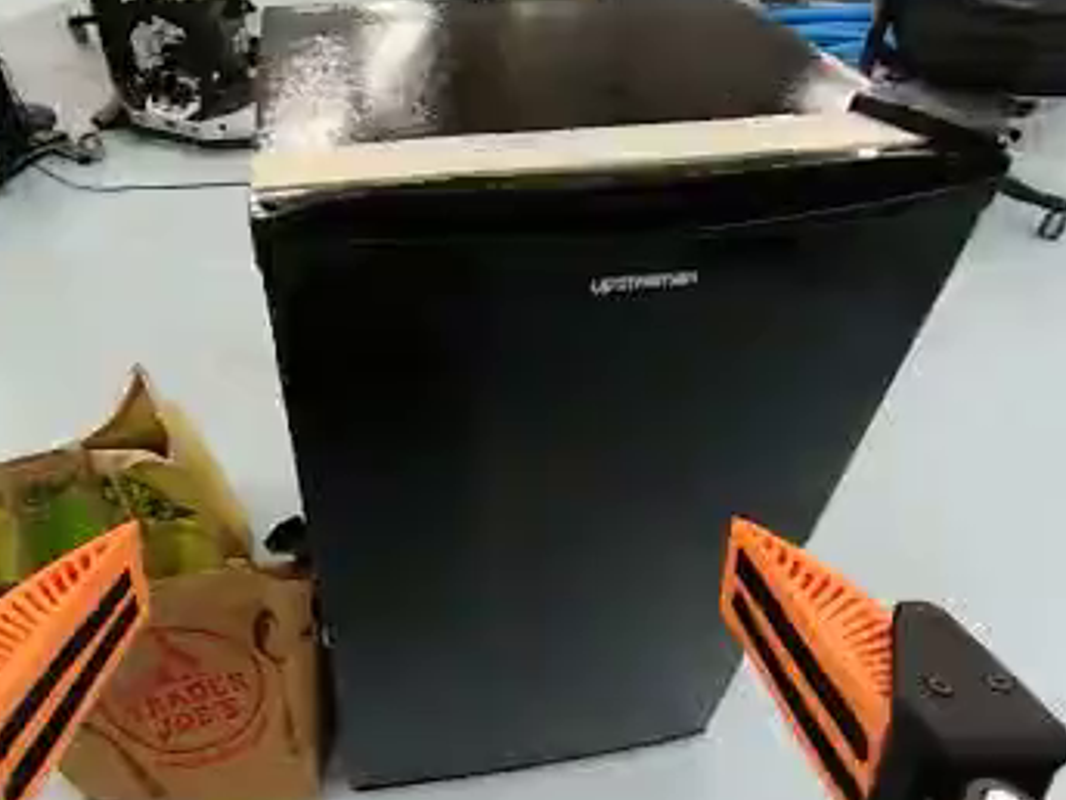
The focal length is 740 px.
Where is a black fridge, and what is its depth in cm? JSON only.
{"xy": [599, 265], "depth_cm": 43.8}
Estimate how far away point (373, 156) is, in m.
0.44
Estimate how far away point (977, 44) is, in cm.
174.0
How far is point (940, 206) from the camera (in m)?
0.45
